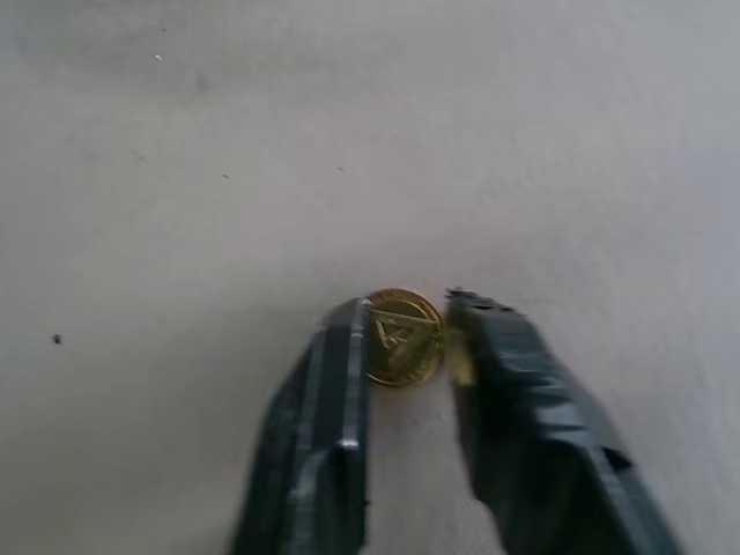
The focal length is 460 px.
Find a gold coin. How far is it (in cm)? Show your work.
Location: (404, 338)
Edge pixels: (405, 289), (405, 387)
Size in pixels = 387 - 289 = 98 px
Actual size ≈ 2.3 cm
Distance = focal length * actual size / size in pixels = 460 * 2.3 / 98 = 10.8 cm
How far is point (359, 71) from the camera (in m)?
0.134
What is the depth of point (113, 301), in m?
0.106
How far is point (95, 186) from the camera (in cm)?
11.7
